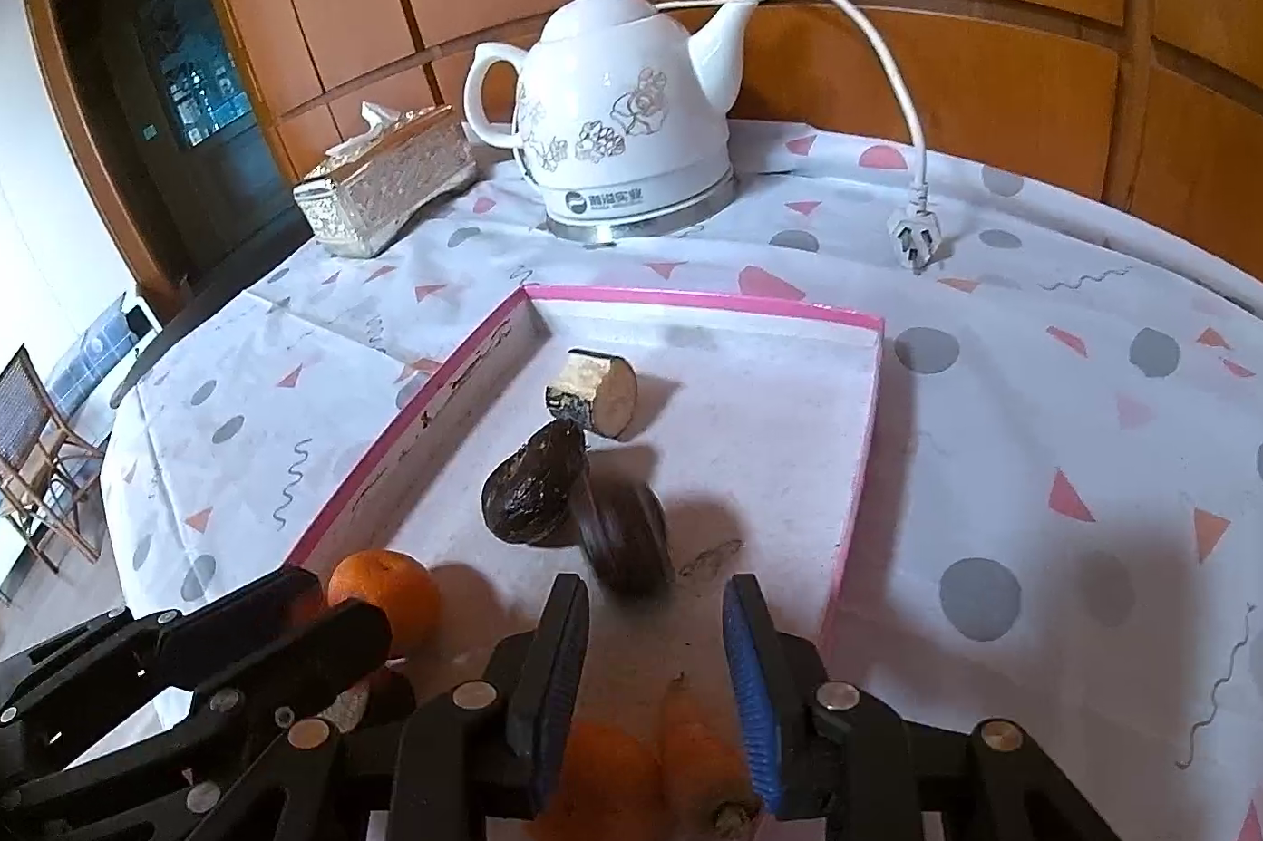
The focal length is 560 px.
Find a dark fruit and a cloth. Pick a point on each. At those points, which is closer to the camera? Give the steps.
Dark fruit: pixel (528, 493), depth ≈ 18.3 cm
Cloth: pixel (1122, 537), depth ≈ 15.7 cm
Comparison: 15.7 < 18.3
Closer to the camera: cloth
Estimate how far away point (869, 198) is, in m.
0.348
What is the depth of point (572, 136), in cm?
31.4
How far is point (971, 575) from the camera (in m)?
0.162
